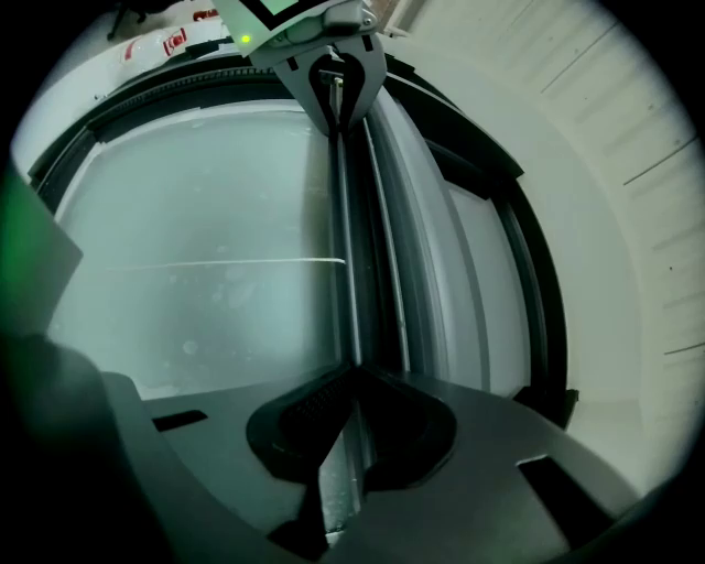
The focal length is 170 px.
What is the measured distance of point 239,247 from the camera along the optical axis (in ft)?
0.49

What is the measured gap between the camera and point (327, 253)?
7.05 inches

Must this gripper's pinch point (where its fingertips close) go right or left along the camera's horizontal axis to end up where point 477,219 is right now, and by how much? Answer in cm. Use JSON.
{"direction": "right", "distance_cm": 40.7}

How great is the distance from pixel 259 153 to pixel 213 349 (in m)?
0.27

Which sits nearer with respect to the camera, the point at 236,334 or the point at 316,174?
the point at 236,334

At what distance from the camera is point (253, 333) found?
13.9 cm

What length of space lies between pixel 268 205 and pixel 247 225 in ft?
0.14

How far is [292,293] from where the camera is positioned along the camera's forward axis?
0.15 m

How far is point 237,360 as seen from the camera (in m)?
0.13

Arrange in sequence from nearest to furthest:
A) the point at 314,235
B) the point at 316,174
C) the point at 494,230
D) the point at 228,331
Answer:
the point at 228,331, the point at 314,235, the point at 316,174, the point at 494,230

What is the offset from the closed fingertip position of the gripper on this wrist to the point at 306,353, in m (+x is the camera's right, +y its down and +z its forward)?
(-0.039, 0.013, 0.040)

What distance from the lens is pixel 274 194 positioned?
7.35 inches

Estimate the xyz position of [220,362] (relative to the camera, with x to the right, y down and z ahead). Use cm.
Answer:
(-13.0, 7.7, 12.5)

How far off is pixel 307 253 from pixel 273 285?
0.162 ft

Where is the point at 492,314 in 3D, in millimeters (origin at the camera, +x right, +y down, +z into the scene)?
(347, 80, 347)

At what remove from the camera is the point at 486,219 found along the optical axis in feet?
1.58

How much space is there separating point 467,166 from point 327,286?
0.62 metres

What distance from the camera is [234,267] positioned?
14.4 cm

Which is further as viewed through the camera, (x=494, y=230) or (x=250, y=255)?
(x=494, y=230)

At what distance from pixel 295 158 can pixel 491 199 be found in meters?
0.76

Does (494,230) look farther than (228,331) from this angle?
Yes

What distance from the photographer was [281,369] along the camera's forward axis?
138 mm

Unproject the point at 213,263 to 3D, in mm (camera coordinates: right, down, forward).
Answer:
(-146, -19, 139)

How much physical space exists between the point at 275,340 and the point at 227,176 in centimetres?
22.3

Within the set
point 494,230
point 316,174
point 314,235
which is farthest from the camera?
point 494,230

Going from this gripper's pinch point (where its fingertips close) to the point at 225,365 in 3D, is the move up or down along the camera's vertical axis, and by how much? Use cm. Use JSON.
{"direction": "down", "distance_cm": 2.6}

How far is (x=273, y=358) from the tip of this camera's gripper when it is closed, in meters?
0.08
